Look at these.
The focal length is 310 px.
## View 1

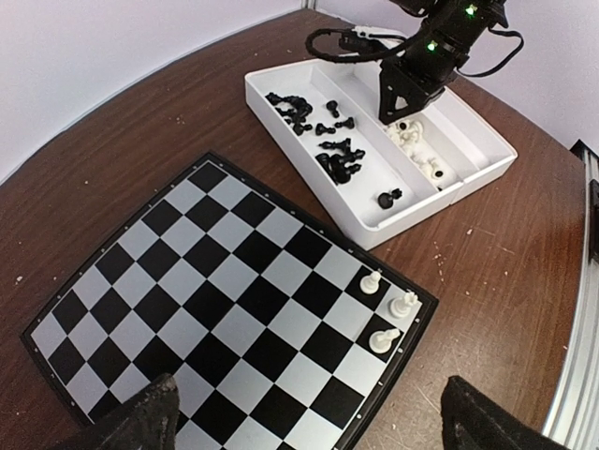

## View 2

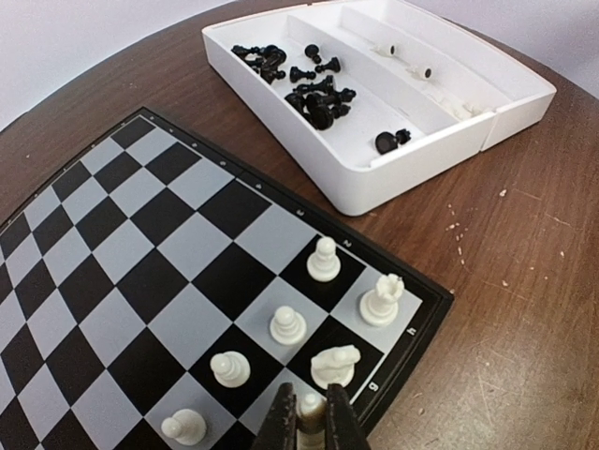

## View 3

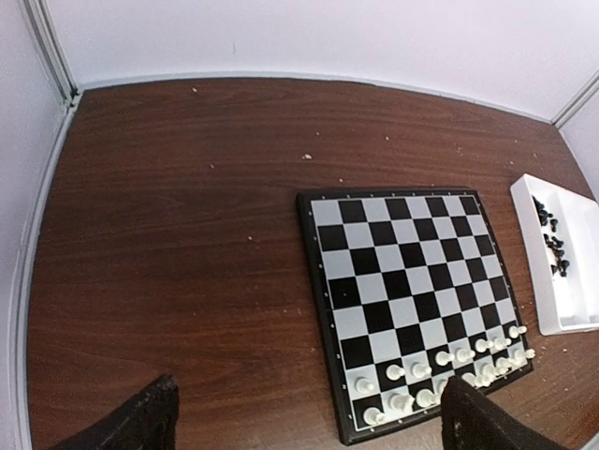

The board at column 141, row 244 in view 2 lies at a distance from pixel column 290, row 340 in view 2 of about 10.1cm.
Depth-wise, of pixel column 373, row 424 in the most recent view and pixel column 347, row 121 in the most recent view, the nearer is pixel column 373, row 424 in the most recent view.
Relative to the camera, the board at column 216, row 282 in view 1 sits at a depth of 25.2cm.
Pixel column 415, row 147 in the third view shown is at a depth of 46.8cm.
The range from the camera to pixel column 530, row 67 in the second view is 34.7cm.
